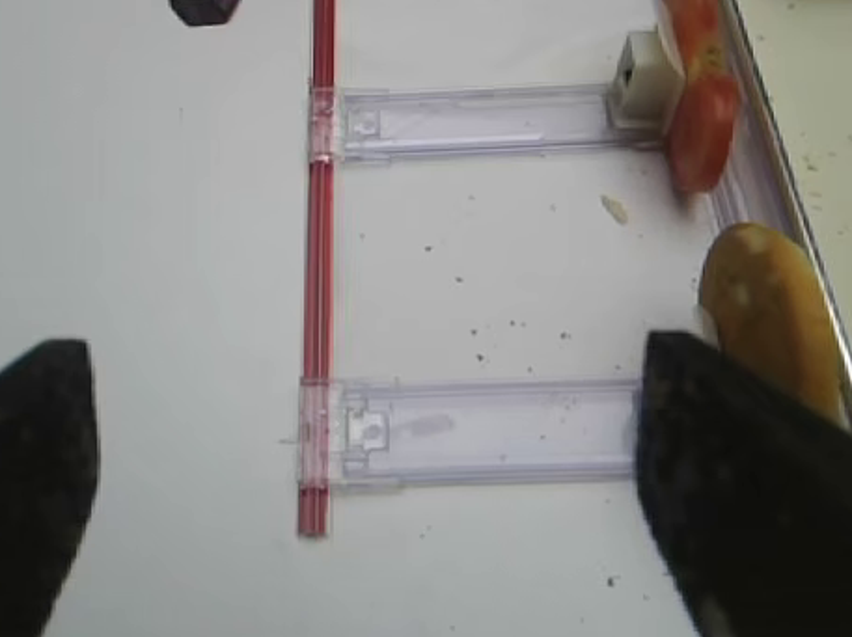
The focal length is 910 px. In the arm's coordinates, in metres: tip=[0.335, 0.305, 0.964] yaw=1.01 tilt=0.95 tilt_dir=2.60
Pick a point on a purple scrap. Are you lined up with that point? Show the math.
Purple scrap: pixel (206, 4)
Where the gripper would land if lowered straight down: (379, 629)
Error right in the picture ≈ -0.081 m
Error up in the picture ≈ 0.285 m
Picture right, in the arm's axes = (cos(yaw), sin(yaw)) = (cos(1.01), sin(1.01)) = (0.532, 0.847)
Picture up, in the arm's axes = (-sin(yaw), cos(yaw)) = (-0.847, 0.532)
Move = error right · picture right + error up · picture up = -0.081 · (0.532, 0.847) + 0.285 · (-0.847, 0.532) = (-0.284, 0.083) m
Target = tip + move = (0.335, 0.305) + (-0.284, 0.083) = (0.051, 0.388) m
Distance to move = √((-0.284)² + 0.083²) = 0.296 m
Lined up (within 0.02 m)? 0.296 ≥ 0.02, so no
